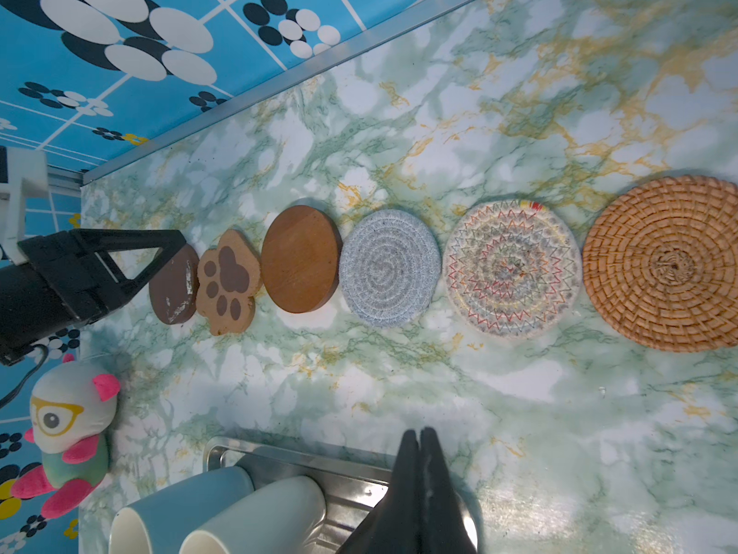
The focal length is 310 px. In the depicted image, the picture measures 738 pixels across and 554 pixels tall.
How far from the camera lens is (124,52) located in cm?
40.0

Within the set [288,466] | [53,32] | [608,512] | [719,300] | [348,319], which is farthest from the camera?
[53,32]

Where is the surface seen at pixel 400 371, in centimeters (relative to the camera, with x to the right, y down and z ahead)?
(3.1, 8.1, 28.4)

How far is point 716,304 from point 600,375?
0.259 feet

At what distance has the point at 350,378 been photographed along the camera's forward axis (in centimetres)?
31.3

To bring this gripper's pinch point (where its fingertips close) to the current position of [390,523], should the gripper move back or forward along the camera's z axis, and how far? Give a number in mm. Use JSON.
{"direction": "back", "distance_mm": 34}

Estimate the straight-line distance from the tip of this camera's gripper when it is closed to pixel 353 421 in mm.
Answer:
232

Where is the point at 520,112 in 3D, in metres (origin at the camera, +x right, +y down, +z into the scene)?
(0.122, -0.123, 0.233)

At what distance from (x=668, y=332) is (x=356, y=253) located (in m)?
0.245

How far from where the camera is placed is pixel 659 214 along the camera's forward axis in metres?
0.181

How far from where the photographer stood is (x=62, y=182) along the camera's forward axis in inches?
27.01

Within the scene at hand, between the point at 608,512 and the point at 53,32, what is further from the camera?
the point at 53,32

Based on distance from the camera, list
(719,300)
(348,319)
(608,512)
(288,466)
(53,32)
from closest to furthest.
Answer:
1. (719,300)
2. (608,512)
3. (348,319)
4. (288,466)
5. (53,32)

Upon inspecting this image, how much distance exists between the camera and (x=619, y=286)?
0.192 meters

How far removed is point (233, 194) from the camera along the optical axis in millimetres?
414

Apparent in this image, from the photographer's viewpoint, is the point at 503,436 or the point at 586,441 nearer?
the point at 586,441

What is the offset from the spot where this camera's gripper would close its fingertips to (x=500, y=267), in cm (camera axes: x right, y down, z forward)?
(9.1, -5.6, 13.8)

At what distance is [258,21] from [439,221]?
0.287 meters

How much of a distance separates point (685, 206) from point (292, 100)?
0.375 metres

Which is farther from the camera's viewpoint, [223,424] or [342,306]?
[223,424]

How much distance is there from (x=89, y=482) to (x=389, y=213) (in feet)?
2.023

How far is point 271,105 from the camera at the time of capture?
1.256ft

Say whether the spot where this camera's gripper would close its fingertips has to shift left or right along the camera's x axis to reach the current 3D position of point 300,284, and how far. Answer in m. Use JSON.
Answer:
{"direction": "left", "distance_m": 0.081}

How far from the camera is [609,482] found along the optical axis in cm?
19.8

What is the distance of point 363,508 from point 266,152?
0.371m

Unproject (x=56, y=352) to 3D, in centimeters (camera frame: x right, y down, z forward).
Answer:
(-53.6, 12.1, 61.6)

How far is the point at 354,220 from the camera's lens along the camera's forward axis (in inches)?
12.36
